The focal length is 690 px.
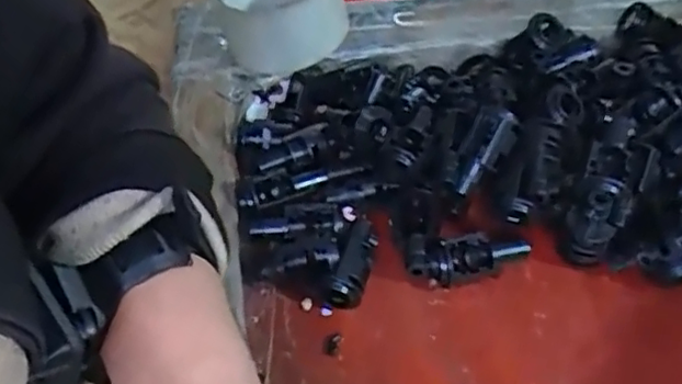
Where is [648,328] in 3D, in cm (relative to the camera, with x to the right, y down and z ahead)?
(16.4, 7.3, 36.8)

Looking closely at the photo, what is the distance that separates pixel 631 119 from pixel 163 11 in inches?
23.46

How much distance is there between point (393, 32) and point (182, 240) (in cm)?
27.9

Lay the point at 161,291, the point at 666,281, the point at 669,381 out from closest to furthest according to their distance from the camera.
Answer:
the point at 161,291 → the point at 669,381 → the point at 666,281

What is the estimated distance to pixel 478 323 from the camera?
366 mm

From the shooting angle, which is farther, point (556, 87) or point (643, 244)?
point (556, 87)

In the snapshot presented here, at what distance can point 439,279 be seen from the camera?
38.1cm

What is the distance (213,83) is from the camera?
48.4cm

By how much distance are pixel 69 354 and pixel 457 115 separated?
259mm

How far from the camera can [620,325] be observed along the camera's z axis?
0.367 metres

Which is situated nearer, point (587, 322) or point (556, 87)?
point (587, 322)

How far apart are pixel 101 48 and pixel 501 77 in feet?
0.815

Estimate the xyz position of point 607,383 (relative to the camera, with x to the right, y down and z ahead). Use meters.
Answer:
(0.133, 0.095, 0.342)

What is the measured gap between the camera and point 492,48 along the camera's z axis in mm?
486

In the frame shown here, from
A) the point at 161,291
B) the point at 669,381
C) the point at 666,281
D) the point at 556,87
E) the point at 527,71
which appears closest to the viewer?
the point at 161,291

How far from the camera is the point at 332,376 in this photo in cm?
34.5

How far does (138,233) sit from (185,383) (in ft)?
0.207

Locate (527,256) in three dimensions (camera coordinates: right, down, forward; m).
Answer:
(0.106, 0.036, 0.391)

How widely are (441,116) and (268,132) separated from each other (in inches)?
4.46

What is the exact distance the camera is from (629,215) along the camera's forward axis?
380 mm

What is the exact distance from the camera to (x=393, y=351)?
35.3 cm

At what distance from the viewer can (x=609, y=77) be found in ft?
1.447
